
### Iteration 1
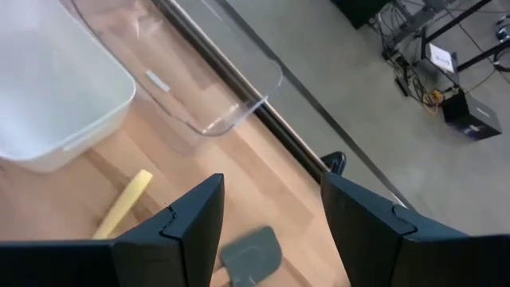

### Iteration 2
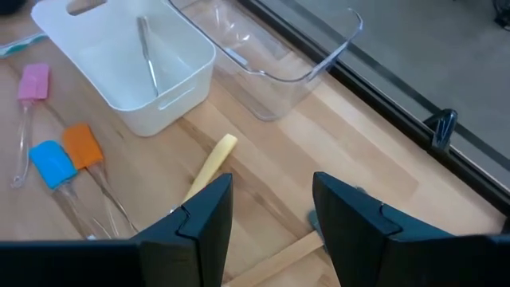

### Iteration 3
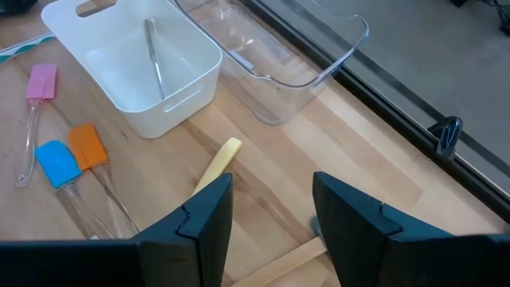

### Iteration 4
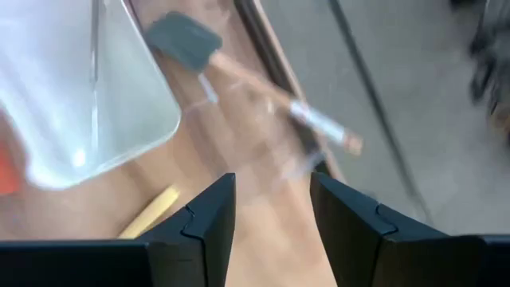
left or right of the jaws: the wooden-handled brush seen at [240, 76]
Left for the wooden-handled brush seen at [240, 76].

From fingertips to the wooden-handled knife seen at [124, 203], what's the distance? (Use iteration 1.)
It's 26.3 cm.

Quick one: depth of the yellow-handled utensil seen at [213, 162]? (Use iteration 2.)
Roughly 32.4 cm from the viewpoint.

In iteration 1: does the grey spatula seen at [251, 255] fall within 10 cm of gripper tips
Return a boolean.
False

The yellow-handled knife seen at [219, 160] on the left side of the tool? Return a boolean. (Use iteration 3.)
True

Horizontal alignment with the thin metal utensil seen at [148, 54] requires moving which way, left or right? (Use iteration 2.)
Hmm, left.

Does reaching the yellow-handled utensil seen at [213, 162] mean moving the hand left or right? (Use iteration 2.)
It's left for the yellow-handled utensil seen at [213, 162].

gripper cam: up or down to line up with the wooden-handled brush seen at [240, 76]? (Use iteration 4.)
Move up in the image.

